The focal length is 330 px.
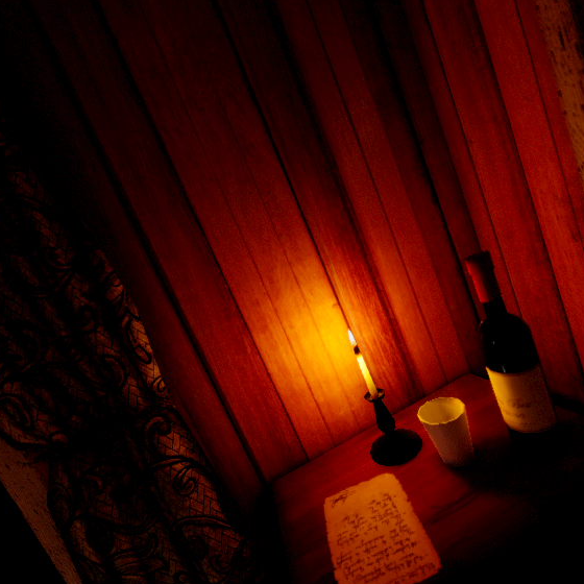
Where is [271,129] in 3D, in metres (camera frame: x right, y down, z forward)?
(-0.06, -0.48, 1.02)

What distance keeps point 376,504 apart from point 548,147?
0.98m

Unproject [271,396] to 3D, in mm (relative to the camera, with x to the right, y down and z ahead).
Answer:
(-63, 332, 1044)

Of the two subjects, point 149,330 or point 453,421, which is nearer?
point 453,421

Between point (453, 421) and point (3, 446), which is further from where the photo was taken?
point (3, 446)

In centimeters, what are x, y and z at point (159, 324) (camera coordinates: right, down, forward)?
(-38, 10, 98)

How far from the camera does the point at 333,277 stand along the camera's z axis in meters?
1.07

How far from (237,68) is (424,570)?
130cm

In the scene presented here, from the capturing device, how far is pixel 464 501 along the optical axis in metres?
0.69

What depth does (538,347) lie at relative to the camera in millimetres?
1099

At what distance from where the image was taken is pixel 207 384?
1007 mm

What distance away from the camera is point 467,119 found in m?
1.02

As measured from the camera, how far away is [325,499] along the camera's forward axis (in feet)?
2.84

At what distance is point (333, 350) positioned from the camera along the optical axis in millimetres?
1079

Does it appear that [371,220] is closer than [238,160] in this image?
No

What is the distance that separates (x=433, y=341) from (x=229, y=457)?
2.55 feet

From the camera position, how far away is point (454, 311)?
116 cm

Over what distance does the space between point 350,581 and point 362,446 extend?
408 mm

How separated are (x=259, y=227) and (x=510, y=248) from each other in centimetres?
80

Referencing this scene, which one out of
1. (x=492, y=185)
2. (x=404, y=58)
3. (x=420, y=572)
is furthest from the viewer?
(x=404, y=58)

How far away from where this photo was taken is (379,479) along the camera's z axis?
853 mm

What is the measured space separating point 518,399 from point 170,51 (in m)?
1.26

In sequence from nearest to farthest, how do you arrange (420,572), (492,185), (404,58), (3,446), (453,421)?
(420,572)
(453,421)
(3,446)
(492,185)
(404,58)
